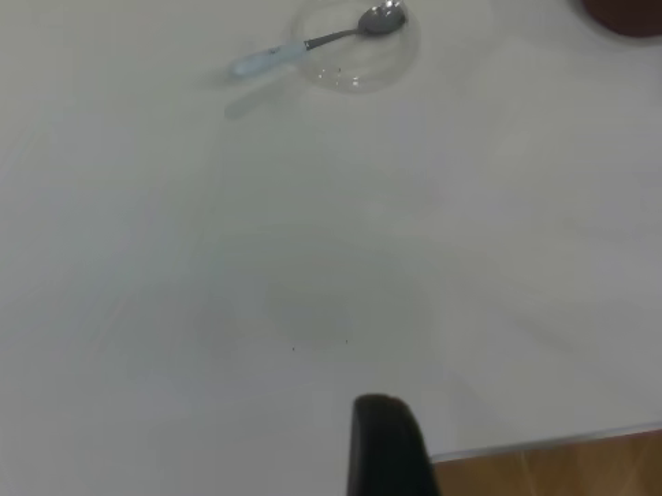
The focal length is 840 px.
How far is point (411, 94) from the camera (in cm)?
55.9
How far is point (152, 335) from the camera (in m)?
0.490
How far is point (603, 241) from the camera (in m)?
0.505
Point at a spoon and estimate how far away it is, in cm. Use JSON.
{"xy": [383, 19], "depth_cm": 58.4}
